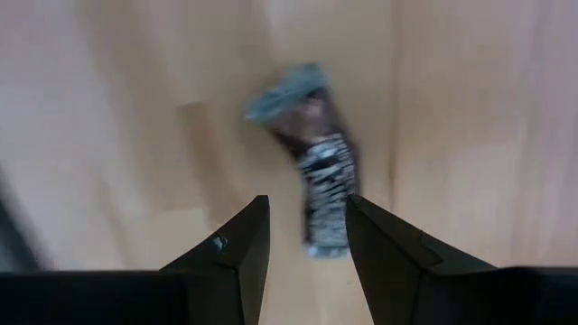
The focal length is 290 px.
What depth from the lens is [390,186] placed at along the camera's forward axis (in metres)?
0.125

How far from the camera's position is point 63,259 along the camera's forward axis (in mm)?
157

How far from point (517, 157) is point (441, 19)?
0.206ft

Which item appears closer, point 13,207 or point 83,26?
point 83,26

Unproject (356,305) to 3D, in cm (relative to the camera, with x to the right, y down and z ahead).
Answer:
(3.5, 7.5, 15.0)

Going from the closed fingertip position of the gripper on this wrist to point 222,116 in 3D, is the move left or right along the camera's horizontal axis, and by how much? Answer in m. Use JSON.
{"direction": "left", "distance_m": 0.037}

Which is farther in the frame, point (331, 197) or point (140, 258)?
point (140, 258)

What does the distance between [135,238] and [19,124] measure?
73mm

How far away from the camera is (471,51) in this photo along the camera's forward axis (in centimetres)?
10.3

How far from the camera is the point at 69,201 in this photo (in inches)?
5.63

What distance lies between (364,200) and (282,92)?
0.049 m

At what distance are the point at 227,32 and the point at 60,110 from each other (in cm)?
8.2

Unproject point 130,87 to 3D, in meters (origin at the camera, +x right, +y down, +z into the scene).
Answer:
(-0.064, -0.030, 0.120)

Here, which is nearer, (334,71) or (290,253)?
(334,71)

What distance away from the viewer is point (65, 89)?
122 mm

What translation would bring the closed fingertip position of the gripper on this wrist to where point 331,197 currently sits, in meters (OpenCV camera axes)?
(0.007, -0.004, 0.005)

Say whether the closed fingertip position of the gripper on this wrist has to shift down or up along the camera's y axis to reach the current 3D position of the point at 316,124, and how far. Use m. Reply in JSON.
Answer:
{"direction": "up", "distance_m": 0.031}

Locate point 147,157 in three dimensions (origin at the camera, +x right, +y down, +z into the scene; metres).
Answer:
(-0.062, -0.001, 0.130)

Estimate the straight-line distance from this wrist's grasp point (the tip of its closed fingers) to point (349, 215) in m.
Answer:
0.013

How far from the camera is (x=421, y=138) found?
0.116 m

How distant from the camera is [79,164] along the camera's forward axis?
0.135 m

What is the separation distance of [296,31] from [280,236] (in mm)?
89

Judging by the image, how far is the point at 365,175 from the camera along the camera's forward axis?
12.4 cm

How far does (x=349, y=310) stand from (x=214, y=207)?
88mm

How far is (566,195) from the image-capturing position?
0.119 m
